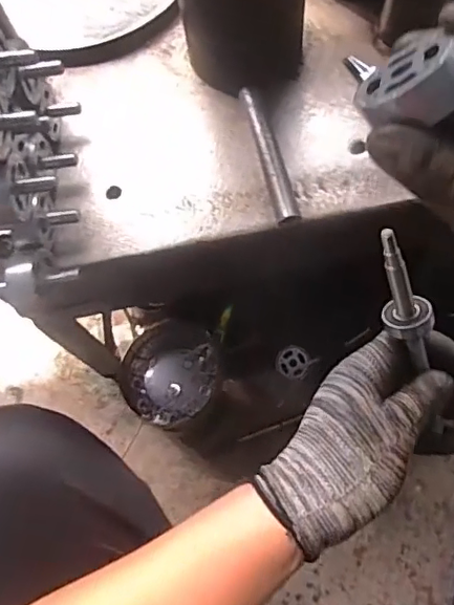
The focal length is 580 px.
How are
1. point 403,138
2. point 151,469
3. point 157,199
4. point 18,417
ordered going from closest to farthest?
point 403,138 < point 18,417 < point 157,199 < point 151,469

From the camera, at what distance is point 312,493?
0.34 meters

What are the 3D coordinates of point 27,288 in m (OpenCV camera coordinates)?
(-0.146, -0.012, 0.448)

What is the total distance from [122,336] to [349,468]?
610mm

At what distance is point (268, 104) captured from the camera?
51.7cm

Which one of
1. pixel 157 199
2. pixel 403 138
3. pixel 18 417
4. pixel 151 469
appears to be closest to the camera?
pixel 403 138

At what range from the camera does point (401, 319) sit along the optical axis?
362 mm

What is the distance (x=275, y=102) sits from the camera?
1.698 ft

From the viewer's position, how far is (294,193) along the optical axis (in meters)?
0.50

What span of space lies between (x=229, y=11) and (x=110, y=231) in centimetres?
20.8

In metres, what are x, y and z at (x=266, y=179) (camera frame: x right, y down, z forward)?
(0.035, -0.107, 0.497)

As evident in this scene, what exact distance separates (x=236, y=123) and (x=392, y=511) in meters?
0.59

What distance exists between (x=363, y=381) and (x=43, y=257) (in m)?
0.27

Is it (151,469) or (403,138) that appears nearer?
(403,138)

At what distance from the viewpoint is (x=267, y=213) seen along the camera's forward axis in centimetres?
49.6

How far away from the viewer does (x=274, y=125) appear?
52.8cm

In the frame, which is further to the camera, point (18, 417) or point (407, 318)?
point (18, 417)

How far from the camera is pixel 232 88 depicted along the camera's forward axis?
1.718 feet

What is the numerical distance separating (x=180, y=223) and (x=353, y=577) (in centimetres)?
56.7

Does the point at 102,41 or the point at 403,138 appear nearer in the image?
the point at 403,138

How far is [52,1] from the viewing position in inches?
21.86

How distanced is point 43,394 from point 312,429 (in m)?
0.65

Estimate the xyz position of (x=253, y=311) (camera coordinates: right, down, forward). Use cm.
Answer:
(4.2, 1.1, 90.7)
